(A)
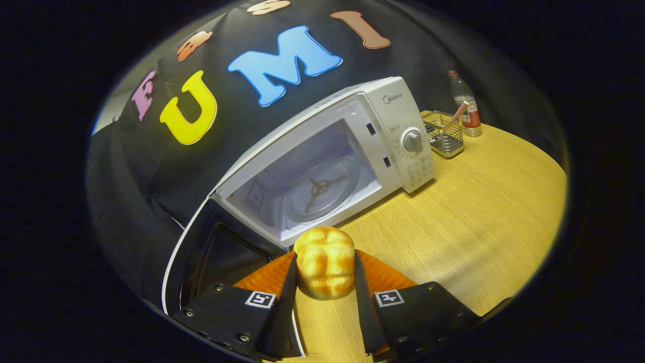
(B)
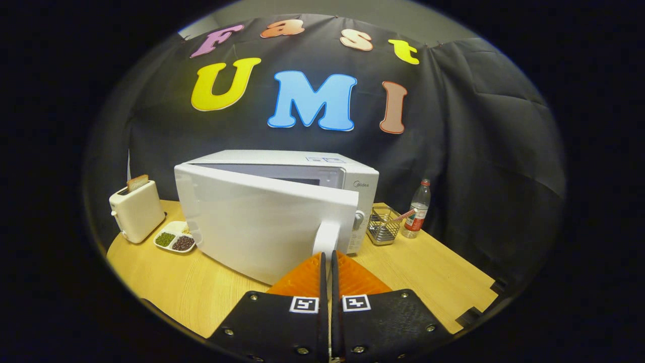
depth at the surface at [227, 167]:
25.6 cm
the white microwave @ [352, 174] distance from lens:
29.5 cm
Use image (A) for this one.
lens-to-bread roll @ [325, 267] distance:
11.3 cm
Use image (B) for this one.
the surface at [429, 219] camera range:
75.5 cm
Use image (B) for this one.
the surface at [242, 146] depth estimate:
56.5 cm
